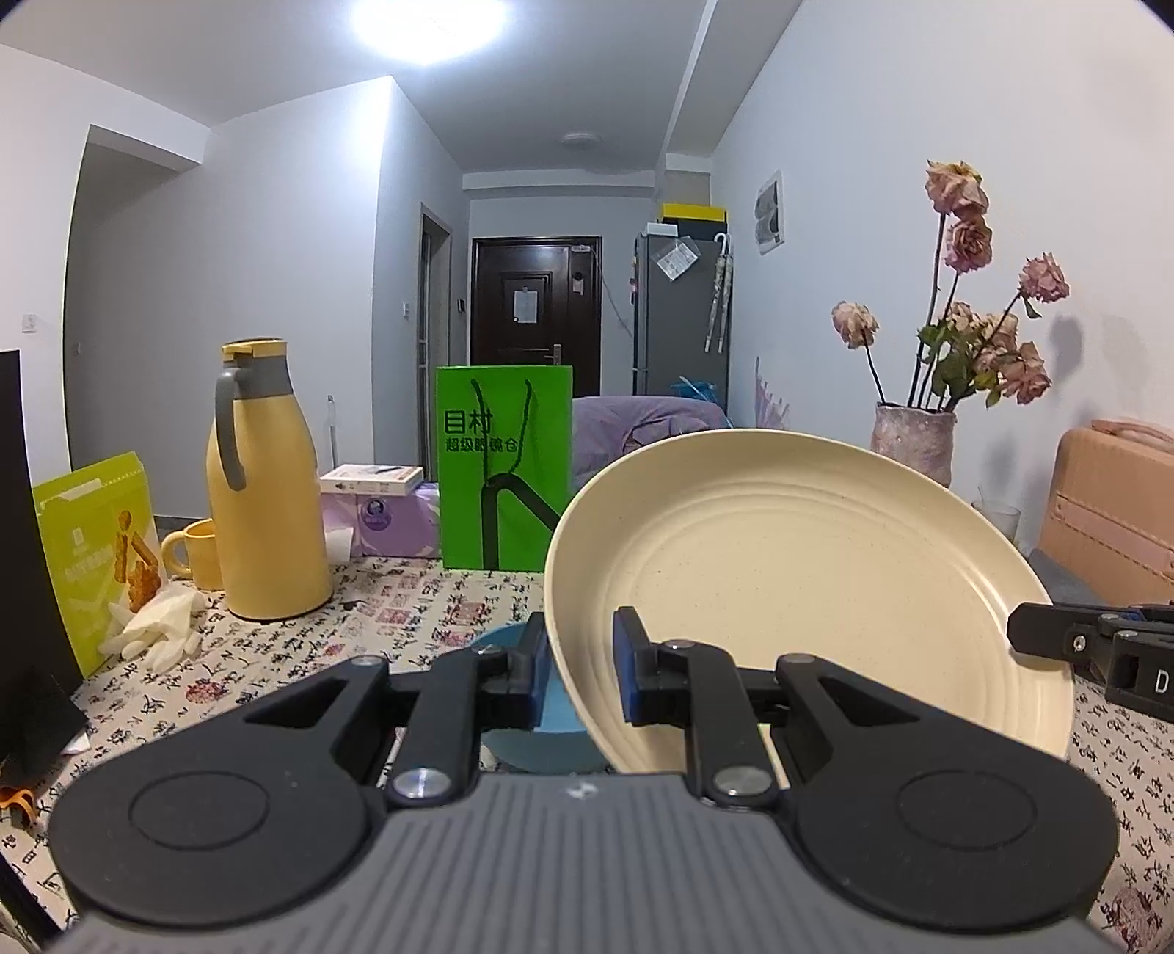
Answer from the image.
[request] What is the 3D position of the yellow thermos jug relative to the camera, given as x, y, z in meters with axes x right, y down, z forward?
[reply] [-0.348, -0.021, 0.521]
